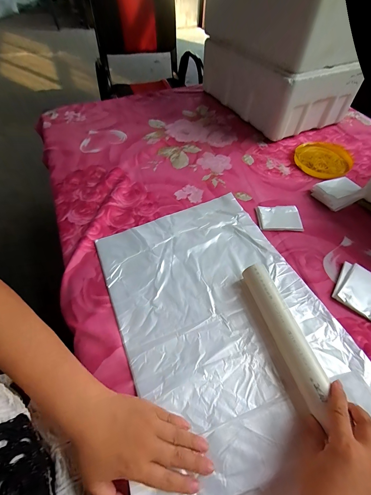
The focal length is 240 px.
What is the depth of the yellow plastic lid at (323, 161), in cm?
60.2
